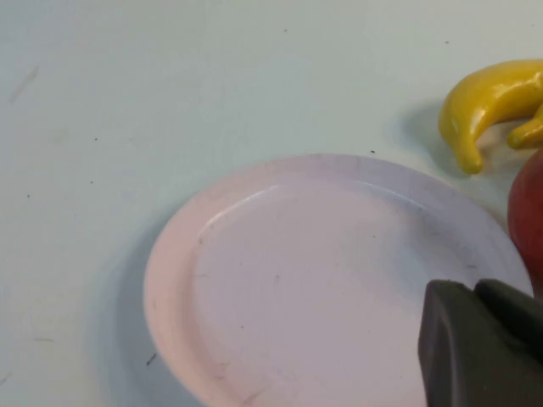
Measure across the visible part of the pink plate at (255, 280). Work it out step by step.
True span ≈ 19.0 cm
Opposite edges: (145, 280), (528, 280)
Apparent span = 528 - 145 = 383 px
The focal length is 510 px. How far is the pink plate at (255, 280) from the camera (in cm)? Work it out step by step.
Distance from the camera = focal length × true span / apparent span = 510 × 19.0 / 383 = 25.3 cm
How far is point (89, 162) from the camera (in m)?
0.360
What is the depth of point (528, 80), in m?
0.345
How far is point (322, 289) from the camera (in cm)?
26.7
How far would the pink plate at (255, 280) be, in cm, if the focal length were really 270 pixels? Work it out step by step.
Distance from the camera = focal length × true span / apparent span = 270 × 19.0 / 383 = 13.4 cm
